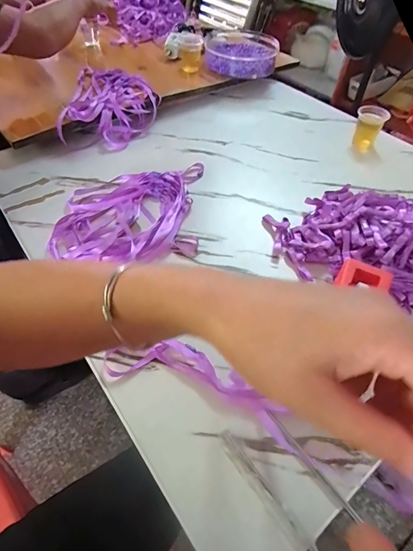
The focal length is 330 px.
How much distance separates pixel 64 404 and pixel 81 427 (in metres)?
0.095

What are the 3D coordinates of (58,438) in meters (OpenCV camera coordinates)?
(-0.445, 0.491, 1.005)

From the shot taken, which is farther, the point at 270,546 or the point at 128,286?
the point at 270,546

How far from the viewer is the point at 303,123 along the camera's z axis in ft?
2.706

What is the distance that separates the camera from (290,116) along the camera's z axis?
2.768ft

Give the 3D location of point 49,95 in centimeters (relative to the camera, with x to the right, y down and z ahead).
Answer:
(-50.5, -58.0, 107.4)

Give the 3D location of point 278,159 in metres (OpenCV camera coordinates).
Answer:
(0.153, -0.247, 0.708)

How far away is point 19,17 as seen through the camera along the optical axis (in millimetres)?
686

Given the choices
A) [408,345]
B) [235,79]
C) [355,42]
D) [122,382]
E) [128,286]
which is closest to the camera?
[408,345]

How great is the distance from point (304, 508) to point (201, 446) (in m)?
0.107

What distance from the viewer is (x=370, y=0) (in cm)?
107.3

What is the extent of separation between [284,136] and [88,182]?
1.536ft

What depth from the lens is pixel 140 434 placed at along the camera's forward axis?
349mm

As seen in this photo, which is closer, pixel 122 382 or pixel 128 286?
pixel 128 286

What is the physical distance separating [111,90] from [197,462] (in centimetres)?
78.5

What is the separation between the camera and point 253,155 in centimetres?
70.9

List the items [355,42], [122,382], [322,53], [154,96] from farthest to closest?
[322,53], [355,42], [154,96], [122,382]

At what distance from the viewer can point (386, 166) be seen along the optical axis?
71.8cm

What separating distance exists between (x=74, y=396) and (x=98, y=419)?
0.115 m

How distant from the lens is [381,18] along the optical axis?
1.080 metres

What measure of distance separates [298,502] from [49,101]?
125.6 cm

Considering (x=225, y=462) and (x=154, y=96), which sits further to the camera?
(x=154, y=96)

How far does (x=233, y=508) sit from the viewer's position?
30.9 cm
